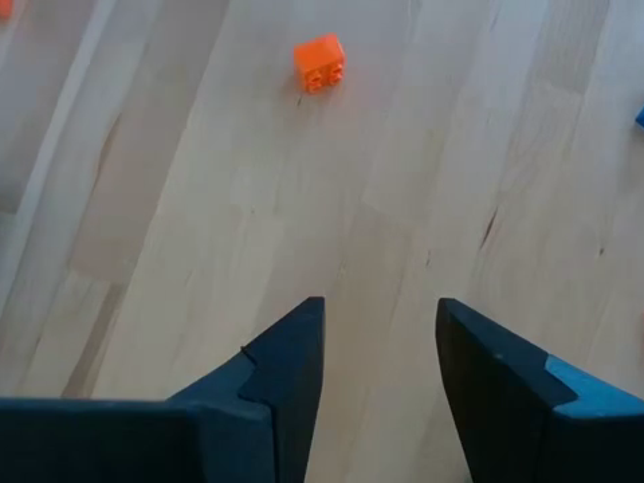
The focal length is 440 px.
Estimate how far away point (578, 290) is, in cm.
33.0
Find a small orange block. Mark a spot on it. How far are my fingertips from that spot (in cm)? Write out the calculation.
Where the fingertips would meet: at (380, 321), depth: about 11.0 cm
Small orange block: at (319, 58), depth: about 31.0 cm
Forward = object depth - fingertip depth = 31.0 - 11.0 = 20.0 cm
Right of the fingertips: about -2.5 cm
Down from the fingertips: about -15.3 cm
Straight-line distance = sqrt(forward^2 + right^2 + down^2) = sqrt(20.0^2 + (-2.5)^2 + (-15.3)^2) = 25.3 cm
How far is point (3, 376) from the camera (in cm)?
30.4
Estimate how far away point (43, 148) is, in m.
0.316
